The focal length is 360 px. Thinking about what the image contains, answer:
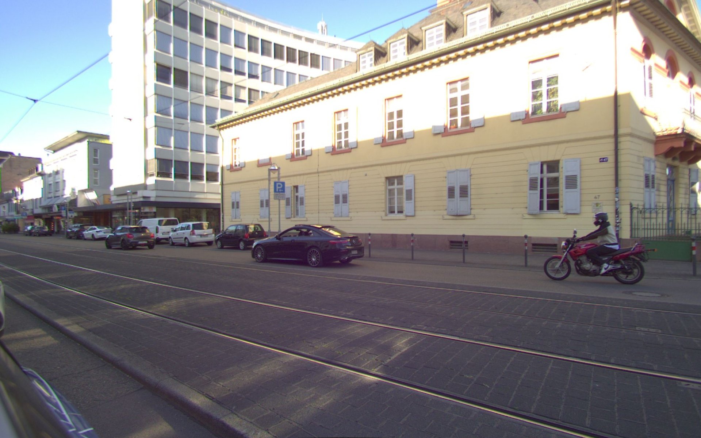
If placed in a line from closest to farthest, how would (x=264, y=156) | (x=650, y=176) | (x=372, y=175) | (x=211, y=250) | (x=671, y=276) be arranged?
1. (x=671, y=276)
2. (x=650, y=176)
3. (x=372, y=175)
4. (x=211, y=250)
5. (x=264, y=156)

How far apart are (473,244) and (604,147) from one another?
5926 mm

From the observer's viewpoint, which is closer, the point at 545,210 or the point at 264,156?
the point at 545,210

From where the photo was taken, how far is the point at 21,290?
314 inches

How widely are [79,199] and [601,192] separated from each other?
204 ft

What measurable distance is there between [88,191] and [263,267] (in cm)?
5154

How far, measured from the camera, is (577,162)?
13.6m

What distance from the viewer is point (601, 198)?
13166 millimetres

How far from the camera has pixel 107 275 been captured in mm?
10389

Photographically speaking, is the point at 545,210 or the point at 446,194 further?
the point at 446,194

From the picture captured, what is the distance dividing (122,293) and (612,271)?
10983 millimetres

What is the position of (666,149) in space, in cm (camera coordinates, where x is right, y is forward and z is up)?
(1214, 1378, 249)

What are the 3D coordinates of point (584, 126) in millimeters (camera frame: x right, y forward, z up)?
(8872, 13514, 3293)

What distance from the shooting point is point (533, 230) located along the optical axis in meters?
14.6

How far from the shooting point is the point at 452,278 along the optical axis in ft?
30.8

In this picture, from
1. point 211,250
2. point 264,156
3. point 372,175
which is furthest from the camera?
point 264,156

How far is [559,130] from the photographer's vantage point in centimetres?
1400

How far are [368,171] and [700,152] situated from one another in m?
14.3

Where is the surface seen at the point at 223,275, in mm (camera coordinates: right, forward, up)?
(-3388, 10200, -1559)

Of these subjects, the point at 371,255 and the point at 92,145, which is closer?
the point at 371,255

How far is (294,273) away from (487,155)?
33.5 ft

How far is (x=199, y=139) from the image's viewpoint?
1611 inches

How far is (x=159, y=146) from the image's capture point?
37.6 metres
